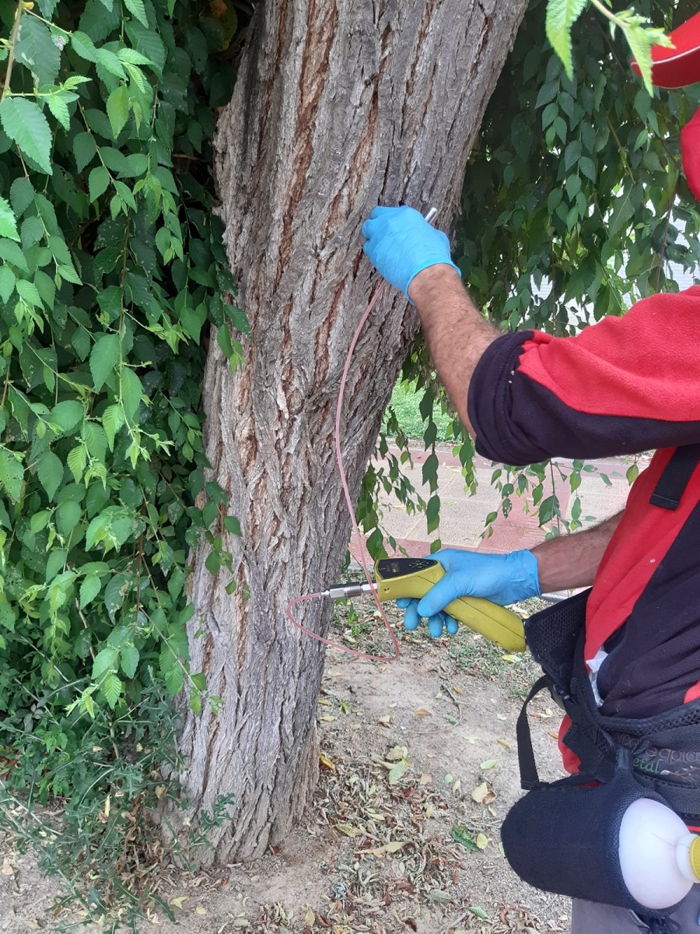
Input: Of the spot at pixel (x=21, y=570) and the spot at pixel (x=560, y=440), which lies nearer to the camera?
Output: spot at pixel (x=560, y=440)
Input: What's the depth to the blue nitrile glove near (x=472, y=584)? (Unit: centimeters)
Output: 134
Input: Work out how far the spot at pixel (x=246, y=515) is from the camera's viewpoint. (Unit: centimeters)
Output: 138
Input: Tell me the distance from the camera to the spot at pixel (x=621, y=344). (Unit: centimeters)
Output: 96
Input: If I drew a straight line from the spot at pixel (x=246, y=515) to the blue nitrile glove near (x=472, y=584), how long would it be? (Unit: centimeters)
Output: 33
